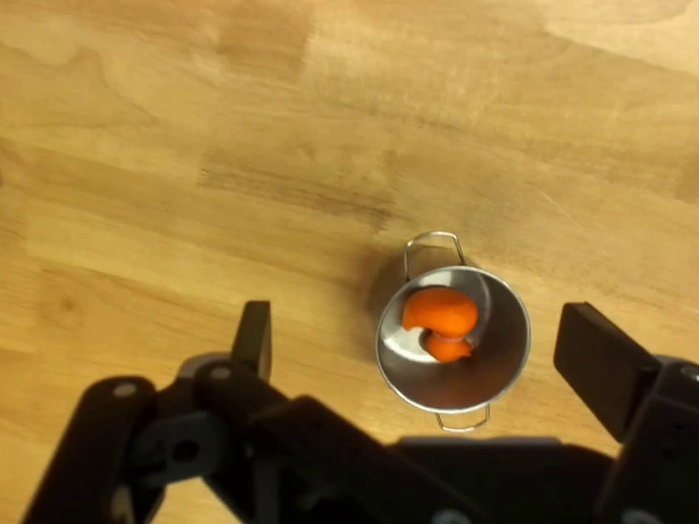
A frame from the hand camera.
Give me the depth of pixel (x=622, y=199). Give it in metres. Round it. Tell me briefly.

Roughly 0.39 m from the viewpoint.

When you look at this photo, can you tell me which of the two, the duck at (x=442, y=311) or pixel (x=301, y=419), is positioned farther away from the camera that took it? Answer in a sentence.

The duck at (x=442, y=311) is more distant.

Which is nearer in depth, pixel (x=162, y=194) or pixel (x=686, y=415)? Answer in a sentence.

That would be pixel (x=686, y=415).

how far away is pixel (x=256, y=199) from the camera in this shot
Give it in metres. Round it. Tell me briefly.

Around 0.37 m.

